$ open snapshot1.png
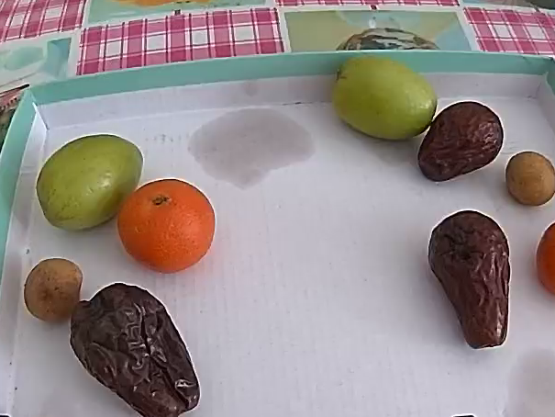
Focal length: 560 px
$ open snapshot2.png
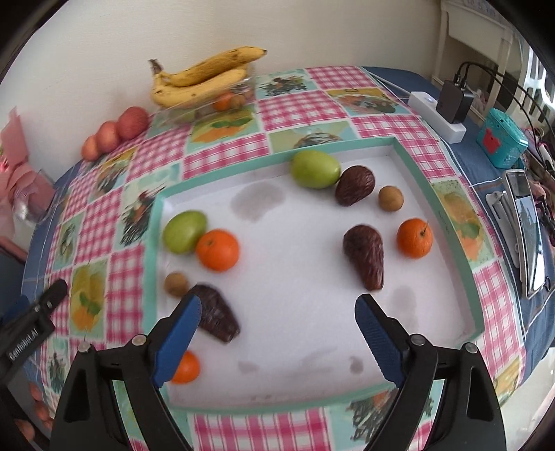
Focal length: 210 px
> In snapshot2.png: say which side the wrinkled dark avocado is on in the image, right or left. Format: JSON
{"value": "right"}
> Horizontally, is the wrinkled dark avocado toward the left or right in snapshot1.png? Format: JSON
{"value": "left"}
